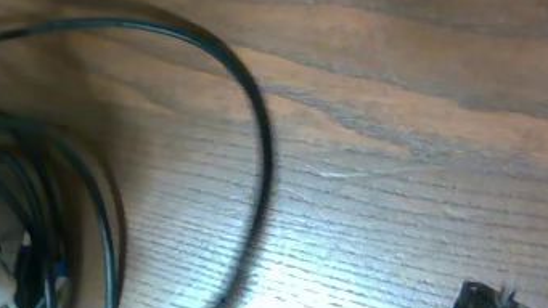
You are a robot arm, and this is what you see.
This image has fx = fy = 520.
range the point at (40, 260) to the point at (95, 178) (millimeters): 53
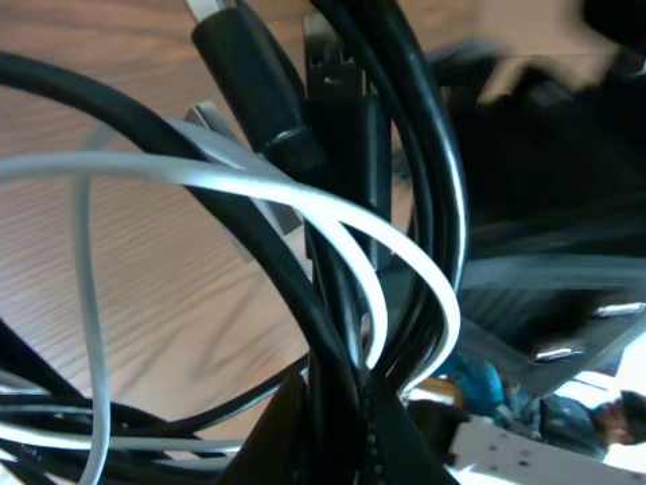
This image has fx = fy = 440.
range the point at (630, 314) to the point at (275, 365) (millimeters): 364
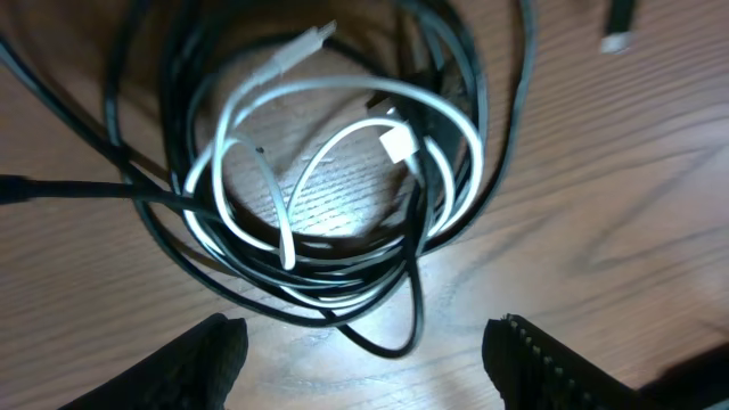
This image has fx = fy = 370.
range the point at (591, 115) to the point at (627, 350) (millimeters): 196
